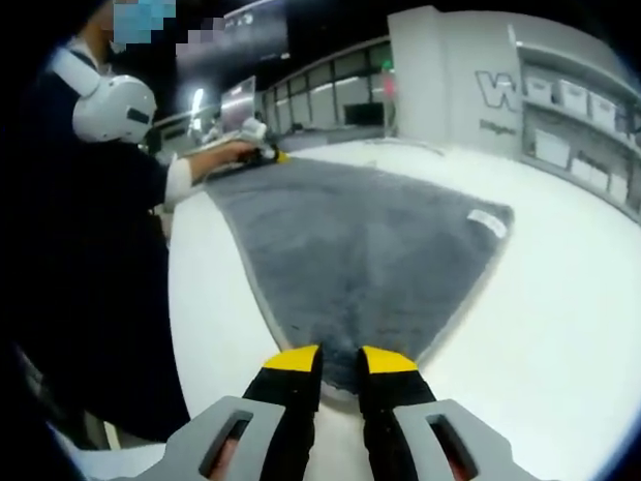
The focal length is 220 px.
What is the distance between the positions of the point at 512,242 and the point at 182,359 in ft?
1.10

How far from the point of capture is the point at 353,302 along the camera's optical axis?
0.15 m

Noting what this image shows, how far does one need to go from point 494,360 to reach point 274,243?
227 millimetres

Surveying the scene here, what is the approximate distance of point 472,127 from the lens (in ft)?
6.29

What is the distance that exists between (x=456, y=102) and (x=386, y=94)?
0.95 meters

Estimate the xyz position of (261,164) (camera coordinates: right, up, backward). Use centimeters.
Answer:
(-20.5, 25.9, -70.2)

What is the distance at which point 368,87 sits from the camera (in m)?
3.34

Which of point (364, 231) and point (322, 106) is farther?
point (322, 106)

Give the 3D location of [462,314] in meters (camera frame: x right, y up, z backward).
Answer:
(0.098, -0.051, -0.122)

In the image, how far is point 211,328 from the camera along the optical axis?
0.479 ft

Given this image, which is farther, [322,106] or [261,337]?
[322,106]

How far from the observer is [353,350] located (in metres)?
0.12

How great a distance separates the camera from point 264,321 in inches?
5.89

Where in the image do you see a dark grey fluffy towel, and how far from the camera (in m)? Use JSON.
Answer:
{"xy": [370, 249], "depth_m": 0.199}

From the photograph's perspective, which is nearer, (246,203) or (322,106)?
(246,203)

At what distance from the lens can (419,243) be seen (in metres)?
0.20

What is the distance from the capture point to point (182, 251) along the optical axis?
261 millimetres

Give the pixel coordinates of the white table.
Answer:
(569, 302)

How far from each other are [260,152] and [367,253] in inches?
21.89
